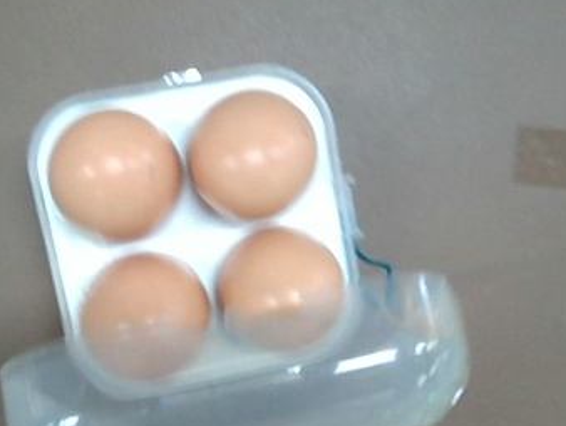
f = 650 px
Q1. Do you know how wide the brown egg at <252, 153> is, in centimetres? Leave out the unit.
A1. 4.0

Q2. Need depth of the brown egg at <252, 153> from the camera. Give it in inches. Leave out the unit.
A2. 7.7

